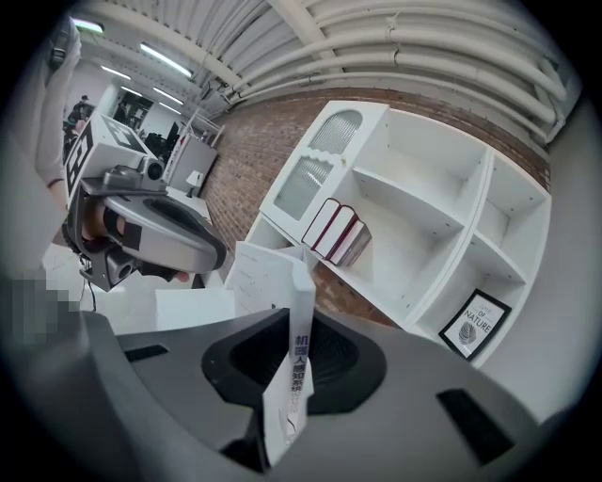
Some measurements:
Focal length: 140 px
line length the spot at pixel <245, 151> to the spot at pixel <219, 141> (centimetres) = 139
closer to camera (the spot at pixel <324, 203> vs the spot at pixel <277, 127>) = spot at pixel <324, 203>
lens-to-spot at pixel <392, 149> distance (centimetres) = 57
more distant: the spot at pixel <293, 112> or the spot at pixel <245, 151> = spot at pixel <245, 151>
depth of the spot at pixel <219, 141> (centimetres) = 220
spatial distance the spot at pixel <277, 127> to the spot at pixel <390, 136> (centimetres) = 123
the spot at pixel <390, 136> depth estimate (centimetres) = 50
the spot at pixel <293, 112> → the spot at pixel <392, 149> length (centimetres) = 118
